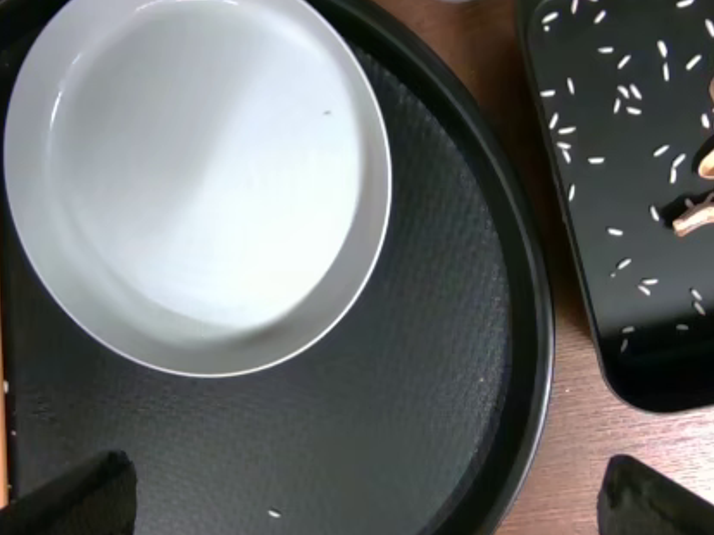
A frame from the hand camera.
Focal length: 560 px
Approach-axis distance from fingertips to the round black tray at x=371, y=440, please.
~15.4 centimetres.

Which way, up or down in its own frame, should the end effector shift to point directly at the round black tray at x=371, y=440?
Down.

